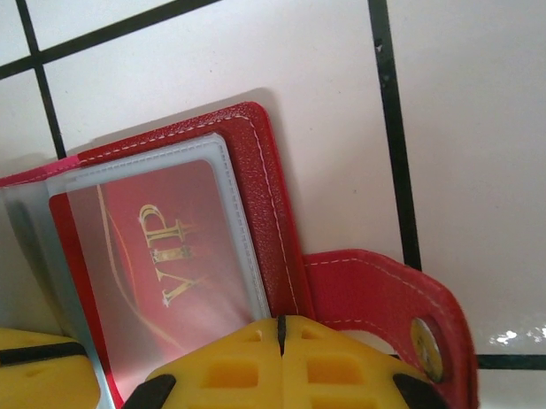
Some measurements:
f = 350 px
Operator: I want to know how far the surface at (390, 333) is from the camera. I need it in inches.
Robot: 3.2 inches
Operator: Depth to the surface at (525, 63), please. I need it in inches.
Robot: 2.8 inches
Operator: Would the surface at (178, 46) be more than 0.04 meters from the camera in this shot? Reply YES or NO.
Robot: YES
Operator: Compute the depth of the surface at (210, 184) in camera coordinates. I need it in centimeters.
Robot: 8.8 centimeters
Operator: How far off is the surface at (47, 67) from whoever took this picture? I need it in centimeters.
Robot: 10.7 centimeters
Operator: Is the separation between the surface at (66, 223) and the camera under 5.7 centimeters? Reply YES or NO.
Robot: NO
